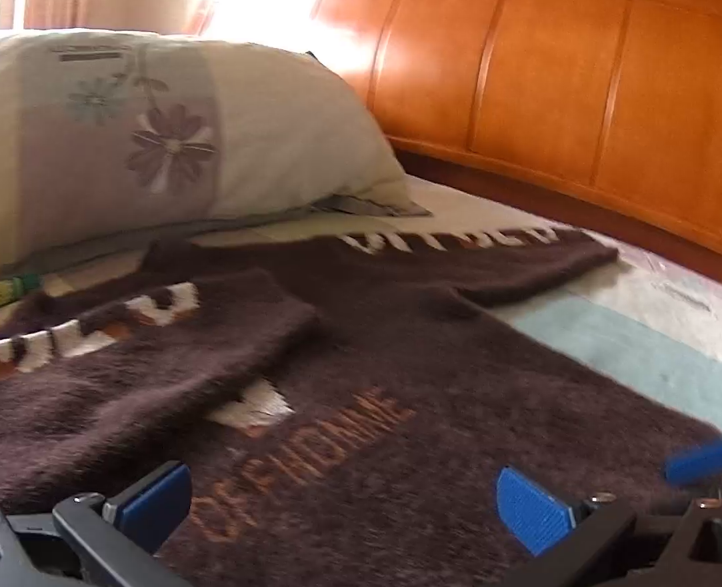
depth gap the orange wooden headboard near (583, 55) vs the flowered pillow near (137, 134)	10.9 in
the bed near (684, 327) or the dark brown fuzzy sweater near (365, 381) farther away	the bed
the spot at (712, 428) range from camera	11.7 in
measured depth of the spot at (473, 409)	12.0 in
